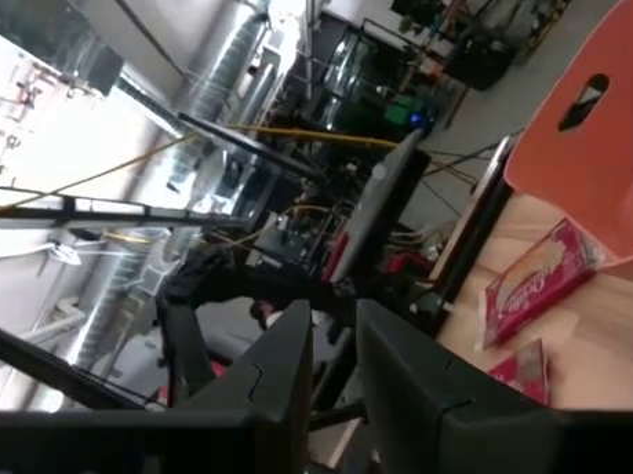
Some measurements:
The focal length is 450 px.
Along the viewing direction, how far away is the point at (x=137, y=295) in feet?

I'd say 15.7 ft.

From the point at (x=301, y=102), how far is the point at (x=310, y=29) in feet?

Roughly 2.7 ft in a straight line.

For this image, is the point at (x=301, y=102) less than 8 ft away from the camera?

No

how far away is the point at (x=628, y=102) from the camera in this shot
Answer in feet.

The depth is 1.4 ft.

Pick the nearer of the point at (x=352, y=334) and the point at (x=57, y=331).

It looks like the point at (x=352, y=334) is nearer.

